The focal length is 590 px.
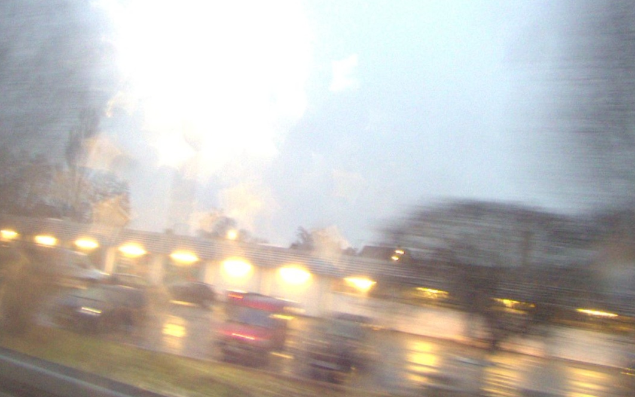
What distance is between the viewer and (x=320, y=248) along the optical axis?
43947mm

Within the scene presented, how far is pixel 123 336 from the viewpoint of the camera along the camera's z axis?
18235mm

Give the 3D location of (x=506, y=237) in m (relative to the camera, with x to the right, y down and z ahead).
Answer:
(4.29, 0.90, 14.07)

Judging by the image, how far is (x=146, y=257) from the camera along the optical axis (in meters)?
49.1

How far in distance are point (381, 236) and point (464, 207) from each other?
7.74 feet

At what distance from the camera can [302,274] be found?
146 feet

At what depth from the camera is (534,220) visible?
13.1 metres

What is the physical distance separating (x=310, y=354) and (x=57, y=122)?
355 inches

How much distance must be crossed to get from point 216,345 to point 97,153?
766 centimetres

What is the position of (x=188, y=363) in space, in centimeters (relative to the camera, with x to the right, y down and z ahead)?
(-348, 429, 1540)

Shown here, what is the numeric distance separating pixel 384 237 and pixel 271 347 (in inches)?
170

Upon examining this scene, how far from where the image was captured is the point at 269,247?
4498cm

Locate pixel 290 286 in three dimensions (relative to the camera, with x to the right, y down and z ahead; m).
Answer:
(-2.13, 6.49, 44.68)

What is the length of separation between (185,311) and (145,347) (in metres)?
13.3

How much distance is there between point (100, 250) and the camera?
1998 inches

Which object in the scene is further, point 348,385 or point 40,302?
point 40,302

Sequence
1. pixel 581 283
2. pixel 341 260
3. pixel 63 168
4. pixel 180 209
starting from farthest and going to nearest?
pixel 341 260 > pixel 180 209 > pixel 581 283 > pixel 63 168

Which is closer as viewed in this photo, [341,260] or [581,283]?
[581,283]

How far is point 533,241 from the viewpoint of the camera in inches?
482

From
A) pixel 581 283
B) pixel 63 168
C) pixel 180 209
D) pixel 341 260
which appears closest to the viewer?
pixel 63 168

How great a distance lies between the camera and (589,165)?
501cm

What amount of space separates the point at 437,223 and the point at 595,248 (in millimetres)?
10030
